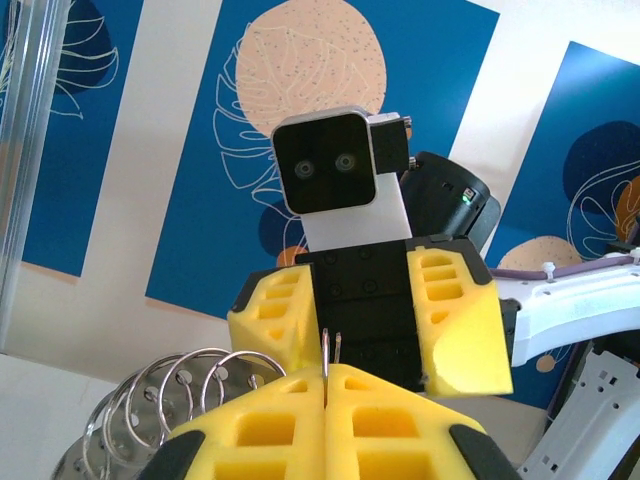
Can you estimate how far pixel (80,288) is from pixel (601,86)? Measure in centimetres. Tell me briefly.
Pixel (601,86) and pixel (80,288) sit about 93 centimetres from each other.
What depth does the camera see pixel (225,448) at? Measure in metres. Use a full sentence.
Seen from the camera, pixel (225,448) lies at a depth of 0.06 metres.
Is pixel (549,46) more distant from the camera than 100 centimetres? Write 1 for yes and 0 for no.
0
